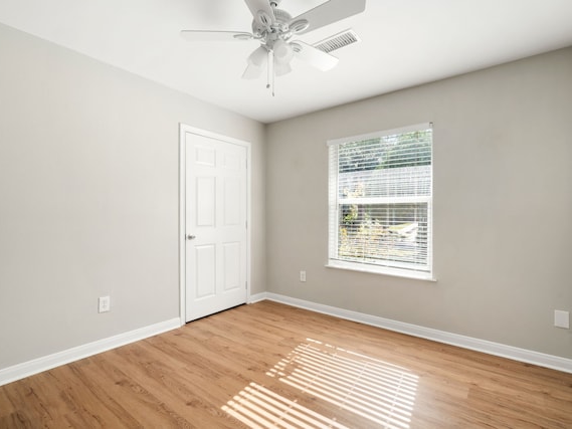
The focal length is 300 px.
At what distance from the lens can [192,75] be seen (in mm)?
2803

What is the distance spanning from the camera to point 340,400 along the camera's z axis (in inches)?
77.6

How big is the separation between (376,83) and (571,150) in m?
1.62

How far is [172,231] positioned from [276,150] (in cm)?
184

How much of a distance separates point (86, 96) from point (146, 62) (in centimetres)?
57

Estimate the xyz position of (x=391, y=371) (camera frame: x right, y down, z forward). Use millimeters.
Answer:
(801, 1196, 2340)

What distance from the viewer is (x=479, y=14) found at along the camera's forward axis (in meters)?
2.00

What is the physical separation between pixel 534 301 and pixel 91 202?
12.2 feet

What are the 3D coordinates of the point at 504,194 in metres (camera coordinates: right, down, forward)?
(1.81, -0.17, 2.60)

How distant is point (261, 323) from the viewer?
331 cm

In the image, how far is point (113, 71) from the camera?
2632 mm

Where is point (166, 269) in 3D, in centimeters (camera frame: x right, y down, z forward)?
(-123, 57, 306)

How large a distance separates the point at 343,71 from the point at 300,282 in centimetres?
249

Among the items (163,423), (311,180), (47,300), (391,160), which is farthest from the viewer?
(311,180)

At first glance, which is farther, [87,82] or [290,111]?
[290,111]

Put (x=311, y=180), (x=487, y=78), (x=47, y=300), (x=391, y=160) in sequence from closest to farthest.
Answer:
1. (x=47, y=300)
2. (x=487, y=78)
3. (x=391, y=160)
4. (x=311, y=180)

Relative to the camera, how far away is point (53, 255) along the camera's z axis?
7.45 ft

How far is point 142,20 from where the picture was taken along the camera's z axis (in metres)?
2.00

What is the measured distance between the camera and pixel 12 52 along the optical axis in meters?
2.08

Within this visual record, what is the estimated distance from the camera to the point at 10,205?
6.77ft

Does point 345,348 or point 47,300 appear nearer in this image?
point 47,300

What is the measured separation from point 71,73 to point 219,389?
2673 mm

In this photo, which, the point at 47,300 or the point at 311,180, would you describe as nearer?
the point at 47,300
